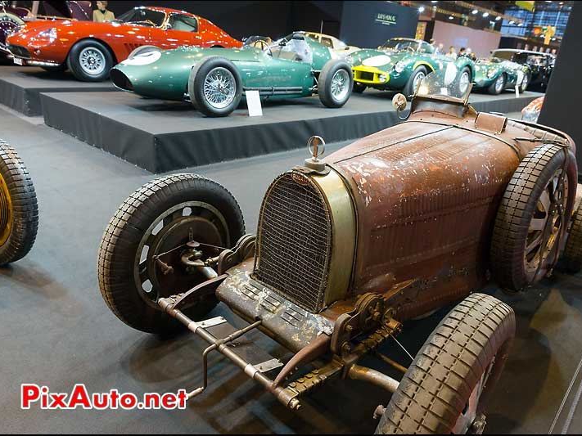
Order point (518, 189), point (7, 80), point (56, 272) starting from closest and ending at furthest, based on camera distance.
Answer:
point (518, 189), point (56, 272), point (7, 80)

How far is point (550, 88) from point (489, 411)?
317 cm

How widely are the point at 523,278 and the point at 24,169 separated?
3047mm

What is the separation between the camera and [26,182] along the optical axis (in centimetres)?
269

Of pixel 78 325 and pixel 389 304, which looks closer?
pixel 389 304

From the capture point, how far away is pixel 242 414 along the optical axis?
2020 millimetres

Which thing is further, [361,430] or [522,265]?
[522,265]

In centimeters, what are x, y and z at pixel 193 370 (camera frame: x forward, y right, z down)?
(227, -49, 78)

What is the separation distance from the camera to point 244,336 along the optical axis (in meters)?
2.03

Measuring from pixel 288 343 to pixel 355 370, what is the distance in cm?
30

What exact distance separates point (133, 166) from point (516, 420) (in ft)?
14.2

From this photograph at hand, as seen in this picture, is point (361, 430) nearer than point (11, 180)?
Yes

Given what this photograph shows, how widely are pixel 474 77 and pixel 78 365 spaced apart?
8.95m

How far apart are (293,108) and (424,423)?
6.17 metres

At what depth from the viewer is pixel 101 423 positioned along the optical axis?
1.90 metres

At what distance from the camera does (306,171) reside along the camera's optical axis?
6.24ft

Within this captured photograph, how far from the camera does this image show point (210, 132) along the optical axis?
5.12 meters

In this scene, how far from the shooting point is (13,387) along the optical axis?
6.64ft

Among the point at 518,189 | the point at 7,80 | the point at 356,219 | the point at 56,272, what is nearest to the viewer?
the point at 356,219

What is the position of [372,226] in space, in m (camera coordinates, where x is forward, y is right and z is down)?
(1.99, 0.37, 0.04)

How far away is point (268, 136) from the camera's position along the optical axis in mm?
5784

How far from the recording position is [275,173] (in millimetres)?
5164

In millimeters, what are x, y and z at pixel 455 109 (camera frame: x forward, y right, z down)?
(3064, 1142, -755)
